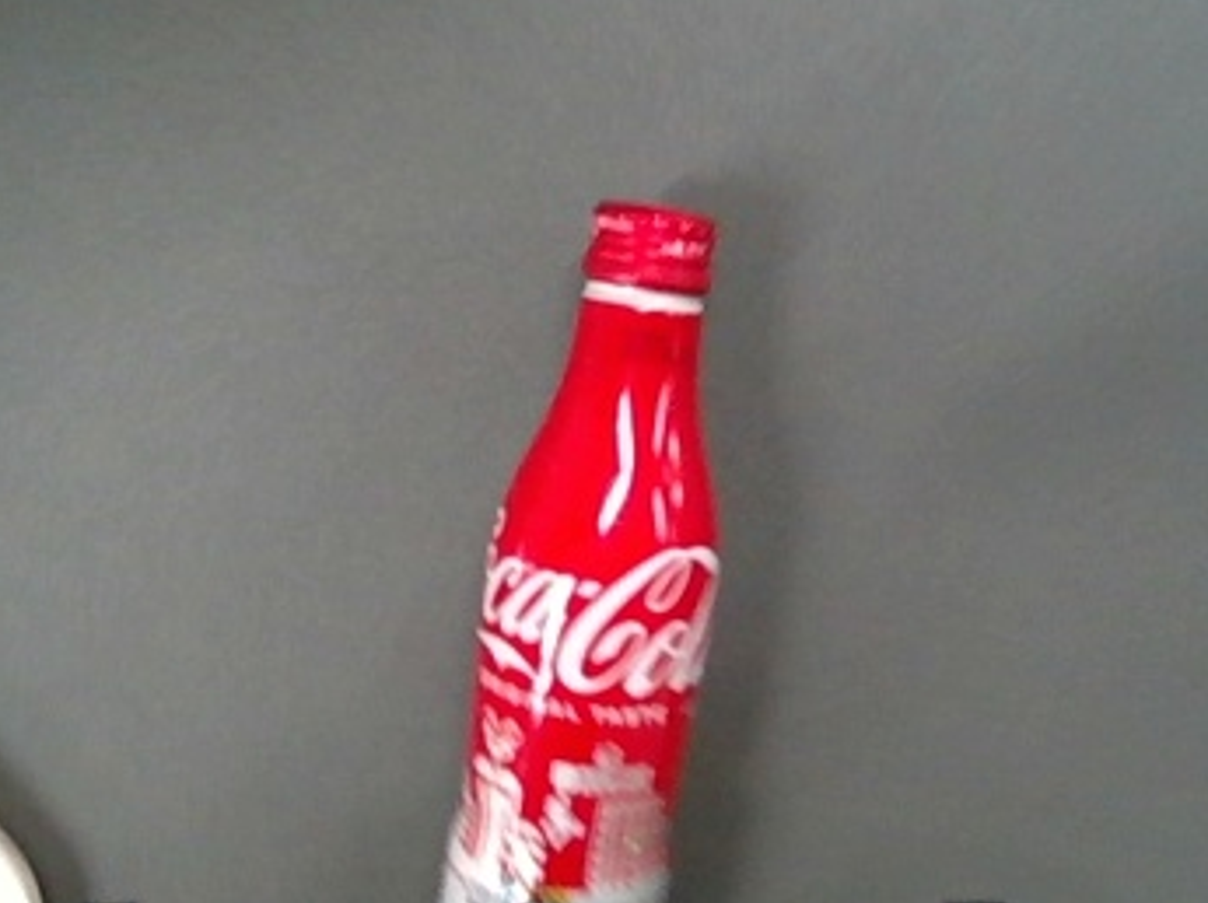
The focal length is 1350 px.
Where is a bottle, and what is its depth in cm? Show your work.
Position in the image: (600, 645)
Opposite edges: (482, 604), (710, 642)
Span in the image = √((710 − 482)² + (642 − 604)²) = 231 px
Physical span ≈ 4.8 cm
Distance = focal length × physical span / span in the image = 1350 × 4.8 / 231 = 28.1 cm
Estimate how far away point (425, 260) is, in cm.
32.3
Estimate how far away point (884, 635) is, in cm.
32.7
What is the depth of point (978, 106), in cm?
30.6
